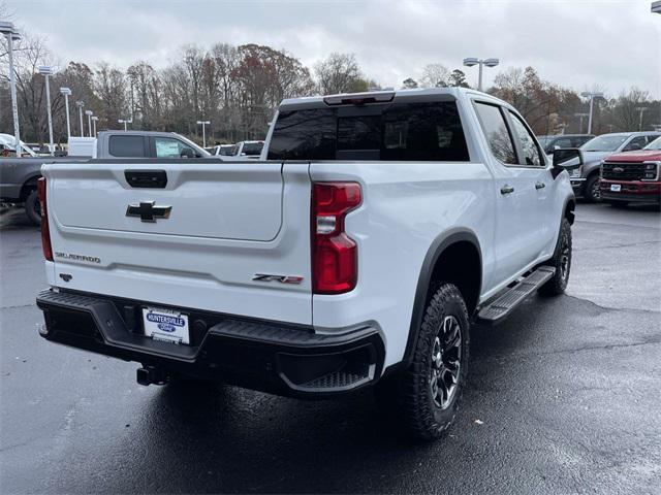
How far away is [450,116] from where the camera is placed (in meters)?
4.07

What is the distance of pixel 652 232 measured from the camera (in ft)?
35.2

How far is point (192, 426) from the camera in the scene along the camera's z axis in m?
3.44

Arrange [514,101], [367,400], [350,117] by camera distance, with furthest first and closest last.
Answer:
[514,101]
[350,117]
[367,400]

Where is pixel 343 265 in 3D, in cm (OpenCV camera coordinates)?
(5, 8, 236)

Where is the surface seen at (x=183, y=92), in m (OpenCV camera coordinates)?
(-20.90, -22.08, 78.75)

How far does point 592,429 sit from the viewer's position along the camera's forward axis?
330cm

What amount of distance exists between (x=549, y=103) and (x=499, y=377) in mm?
58424

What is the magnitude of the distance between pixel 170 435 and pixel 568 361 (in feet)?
9.97

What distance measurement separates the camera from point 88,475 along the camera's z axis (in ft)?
9.50

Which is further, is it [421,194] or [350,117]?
[350,117]

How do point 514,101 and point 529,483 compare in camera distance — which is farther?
point 514,101

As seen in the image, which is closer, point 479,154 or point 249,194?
point 249,194

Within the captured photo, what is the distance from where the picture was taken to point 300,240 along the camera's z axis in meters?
2.37

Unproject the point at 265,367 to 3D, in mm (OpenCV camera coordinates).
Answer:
(-281, 524, 2416)

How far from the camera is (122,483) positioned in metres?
2.84

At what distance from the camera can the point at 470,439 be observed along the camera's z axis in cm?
321

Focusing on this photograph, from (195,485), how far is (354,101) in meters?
3.01

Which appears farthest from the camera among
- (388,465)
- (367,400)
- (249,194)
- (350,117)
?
(350,117)

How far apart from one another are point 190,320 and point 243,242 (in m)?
0.54

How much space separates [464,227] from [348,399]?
4.64ft

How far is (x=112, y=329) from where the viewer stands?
294 cm

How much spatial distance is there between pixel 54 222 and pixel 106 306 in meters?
0.65
